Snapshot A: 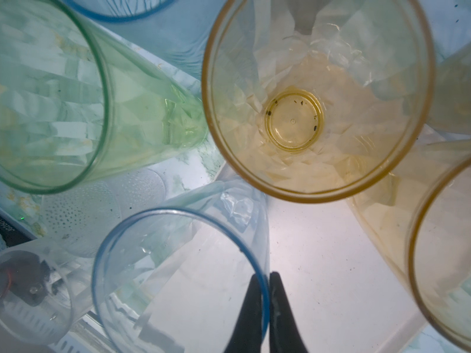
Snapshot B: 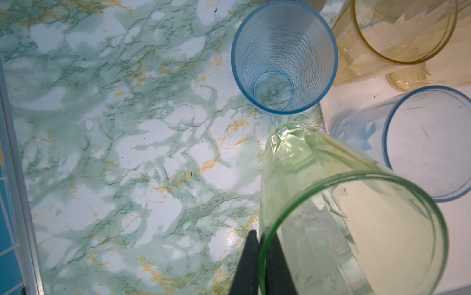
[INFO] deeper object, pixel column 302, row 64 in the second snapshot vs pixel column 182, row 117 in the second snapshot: Pixel column 182, row 117 in the second snapshot.
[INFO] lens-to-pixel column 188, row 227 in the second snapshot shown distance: 313mm.
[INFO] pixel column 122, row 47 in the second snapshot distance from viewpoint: 304mm.
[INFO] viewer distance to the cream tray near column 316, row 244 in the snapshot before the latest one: 214mm.
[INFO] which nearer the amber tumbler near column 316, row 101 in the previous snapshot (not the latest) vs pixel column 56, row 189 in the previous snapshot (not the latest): Pixel column 56, row 189 in the previous snapshot (not the latest).
